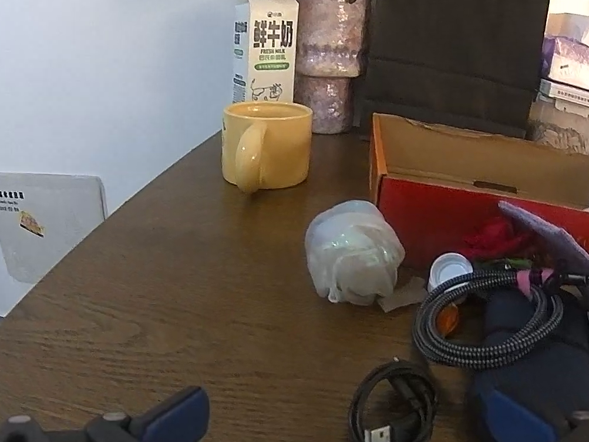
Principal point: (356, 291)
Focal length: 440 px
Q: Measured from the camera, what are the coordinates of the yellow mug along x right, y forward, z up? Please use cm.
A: (-8.2, 40.9, 14.1)
